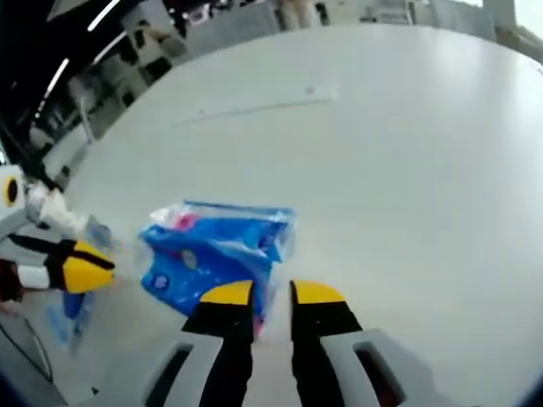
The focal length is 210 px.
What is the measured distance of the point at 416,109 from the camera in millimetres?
209

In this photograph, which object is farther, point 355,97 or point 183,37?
point 183,37

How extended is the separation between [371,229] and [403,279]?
0.047 metres

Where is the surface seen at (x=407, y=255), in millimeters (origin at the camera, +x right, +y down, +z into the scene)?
(100, 40, 132)

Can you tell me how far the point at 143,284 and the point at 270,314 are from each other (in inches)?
5.06

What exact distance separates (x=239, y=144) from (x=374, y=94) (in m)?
0.203

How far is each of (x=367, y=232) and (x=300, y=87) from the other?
0.860 ft

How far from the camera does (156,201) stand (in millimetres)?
246

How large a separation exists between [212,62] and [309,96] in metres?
0.541

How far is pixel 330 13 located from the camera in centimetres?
176.8

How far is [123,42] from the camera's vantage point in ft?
7.828

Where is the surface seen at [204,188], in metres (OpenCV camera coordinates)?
(-0.075, -0.016, 0.233)

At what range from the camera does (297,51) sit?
43.5 cm

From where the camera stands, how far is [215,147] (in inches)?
10.77

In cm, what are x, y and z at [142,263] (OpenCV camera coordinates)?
(-13.8, 6.7, 19.6)

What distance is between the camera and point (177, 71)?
754 millimetres

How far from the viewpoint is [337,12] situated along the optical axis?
1.741 meters

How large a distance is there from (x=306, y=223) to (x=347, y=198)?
0.042 meters

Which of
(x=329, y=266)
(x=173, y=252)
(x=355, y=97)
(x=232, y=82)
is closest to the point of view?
(x=329, y=266)

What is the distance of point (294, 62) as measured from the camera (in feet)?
1.278

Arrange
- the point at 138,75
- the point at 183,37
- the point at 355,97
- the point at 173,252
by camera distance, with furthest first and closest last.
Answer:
1. the point at 138,75
2. the point at 183,37
3. the point at 355,97
4. the point at 173,252

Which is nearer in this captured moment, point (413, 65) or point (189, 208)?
point (189, 208)

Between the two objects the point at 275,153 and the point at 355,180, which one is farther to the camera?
the point at 275,153
